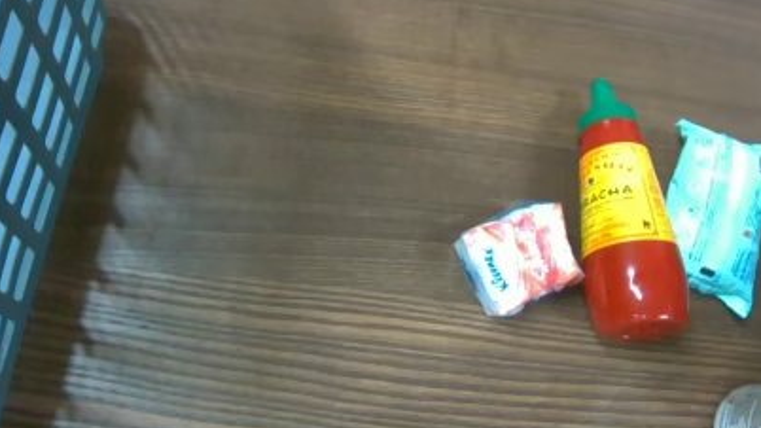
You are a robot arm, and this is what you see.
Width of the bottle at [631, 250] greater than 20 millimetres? yes
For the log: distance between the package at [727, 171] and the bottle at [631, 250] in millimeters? 113 millimetres
